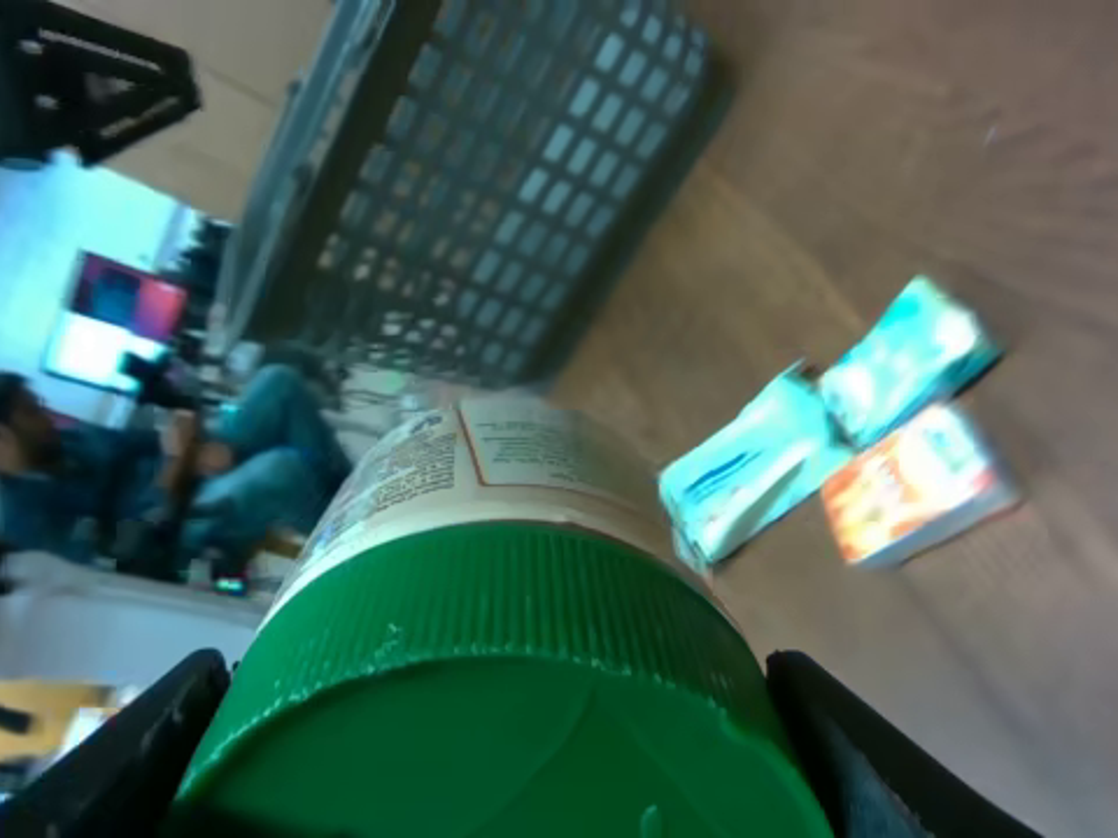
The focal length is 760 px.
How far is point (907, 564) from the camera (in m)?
0.36
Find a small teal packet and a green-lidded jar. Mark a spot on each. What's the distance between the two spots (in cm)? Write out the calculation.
Small teal packet: pixel (928, 350), depth ≈ 35.6 cm
Green-lidded jar: pixel (497, 685), depth ≈ 5.7 cm
Gap across the image ≈ 20.2 cm
Depth gap = 35.6 − 5.7 = 29.9 cm
Total distance = √(gap across the image² + depth gap²) = √(20.2² + 29.9²) = 36.1 cm
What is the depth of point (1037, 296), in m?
0.35
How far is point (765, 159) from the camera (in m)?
0.54
